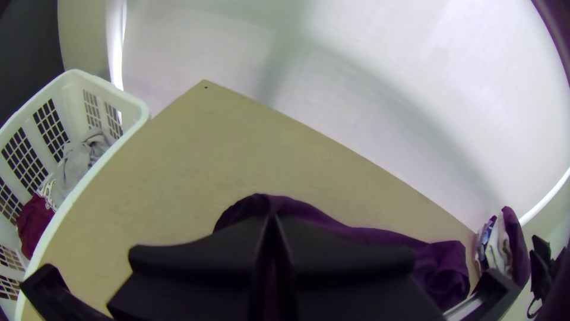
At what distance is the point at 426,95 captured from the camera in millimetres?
348

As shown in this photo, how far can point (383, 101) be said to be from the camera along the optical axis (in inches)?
15.87

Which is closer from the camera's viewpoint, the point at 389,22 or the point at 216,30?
the point at 389,22

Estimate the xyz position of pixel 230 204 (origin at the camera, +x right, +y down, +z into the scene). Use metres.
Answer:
(-0.052, 0.052, 0.258)

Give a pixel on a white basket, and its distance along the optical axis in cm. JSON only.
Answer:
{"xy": [140, 113], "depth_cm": 31.9}

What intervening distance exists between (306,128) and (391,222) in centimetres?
24.9

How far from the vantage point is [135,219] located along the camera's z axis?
0.202m

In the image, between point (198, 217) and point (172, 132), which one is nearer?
point (198, 217)

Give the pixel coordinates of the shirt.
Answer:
[439, 267]

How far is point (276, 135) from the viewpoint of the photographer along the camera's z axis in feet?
1.195

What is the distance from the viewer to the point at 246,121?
0.362 metres

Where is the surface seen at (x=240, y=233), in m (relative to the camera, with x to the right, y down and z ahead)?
(-0.010, 0.024, 0.068)

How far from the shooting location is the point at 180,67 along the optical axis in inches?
18.92

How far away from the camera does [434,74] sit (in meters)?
0.305

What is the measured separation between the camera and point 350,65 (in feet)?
1.239

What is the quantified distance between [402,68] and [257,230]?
0.450 metres

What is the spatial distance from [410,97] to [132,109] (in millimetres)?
592

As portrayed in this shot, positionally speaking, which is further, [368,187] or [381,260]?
[368,187]

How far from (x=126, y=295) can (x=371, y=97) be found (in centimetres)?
49.5
